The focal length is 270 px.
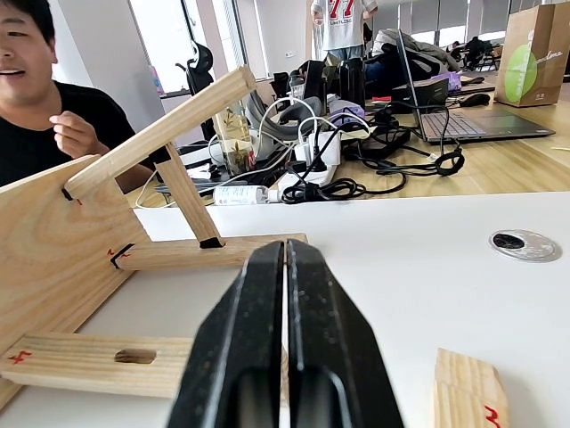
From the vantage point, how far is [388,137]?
26.02 inches

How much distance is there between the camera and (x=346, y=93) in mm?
1028

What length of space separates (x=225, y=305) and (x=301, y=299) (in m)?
0.018

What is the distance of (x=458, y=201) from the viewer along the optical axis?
0.369 metres

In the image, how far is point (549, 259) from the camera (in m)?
0.251

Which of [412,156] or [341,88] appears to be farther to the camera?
[341,88]

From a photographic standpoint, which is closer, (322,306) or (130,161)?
(322,306)

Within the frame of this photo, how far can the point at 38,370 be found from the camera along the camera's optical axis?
0.637 feet

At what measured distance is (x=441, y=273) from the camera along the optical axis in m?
0.260

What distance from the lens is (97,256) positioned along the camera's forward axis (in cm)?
29.5

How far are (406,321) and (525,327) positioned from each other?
0.269ft

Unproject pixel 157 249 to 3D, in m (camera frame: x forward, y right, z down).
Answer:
(0.324, -0.152, 0.023)

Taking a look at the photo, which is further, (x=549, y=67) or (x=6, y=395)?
(x=549, y=67)

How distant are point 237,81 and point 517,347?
0.938 feet

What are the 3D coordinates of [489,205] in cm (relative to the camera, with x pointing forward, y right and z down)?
(34.7, 26.2, -3.1)

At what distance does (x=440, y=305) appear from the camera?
0.228 meters

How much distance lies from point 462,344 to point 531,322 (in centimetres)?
5.8
